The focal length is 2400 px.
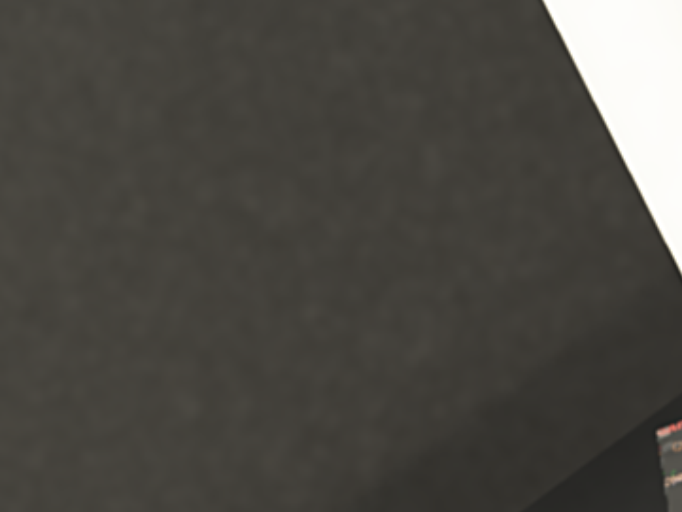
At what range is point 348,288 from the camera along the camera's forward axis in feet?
3.99

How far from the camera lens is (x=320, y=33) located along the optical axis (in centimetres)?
116.0

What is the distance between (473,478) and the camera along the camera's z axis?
1290 mm

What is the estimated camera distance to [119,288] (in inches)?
46.00

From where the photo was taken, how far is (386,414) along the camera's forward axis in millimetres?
1254

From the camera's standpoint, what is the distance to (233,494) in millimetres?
1235
